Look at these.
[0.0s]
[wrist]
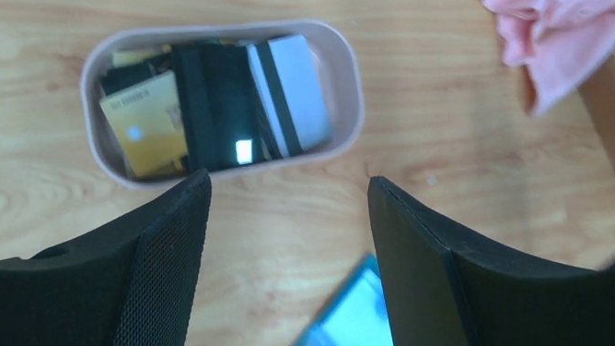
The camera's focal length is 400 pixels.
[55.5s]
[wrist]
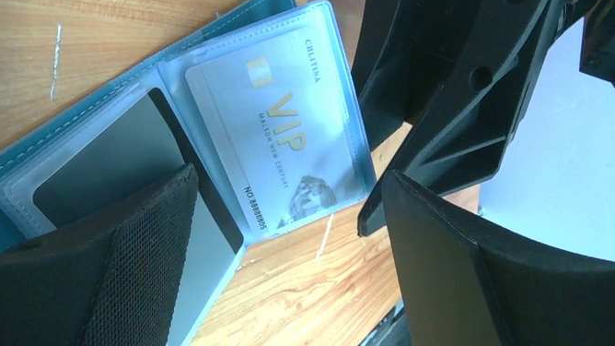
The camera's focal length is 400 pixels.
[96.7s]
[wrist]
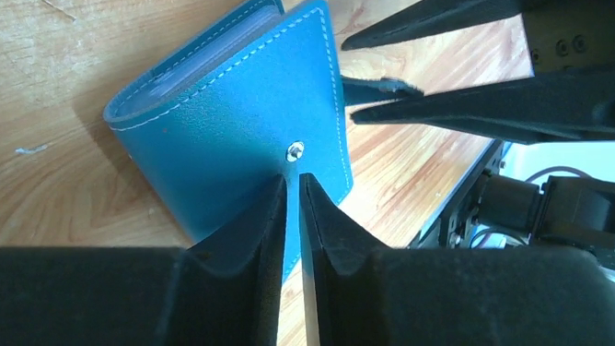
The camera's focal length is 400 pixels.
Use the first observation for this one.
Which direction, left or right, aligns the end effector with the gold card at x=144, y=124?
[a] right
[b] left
[b]
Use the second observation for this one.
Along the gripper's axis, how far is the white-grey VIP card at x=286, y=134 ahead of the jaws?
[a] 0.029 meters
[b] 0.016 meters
[b]
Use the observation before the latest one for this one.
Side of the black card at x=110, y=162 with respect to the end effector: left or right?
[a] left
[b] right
[a]
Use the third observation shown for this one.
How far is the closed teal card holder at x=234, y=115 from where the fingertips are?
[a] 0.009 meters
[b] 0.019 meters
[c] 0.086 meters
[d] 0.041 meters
[d]
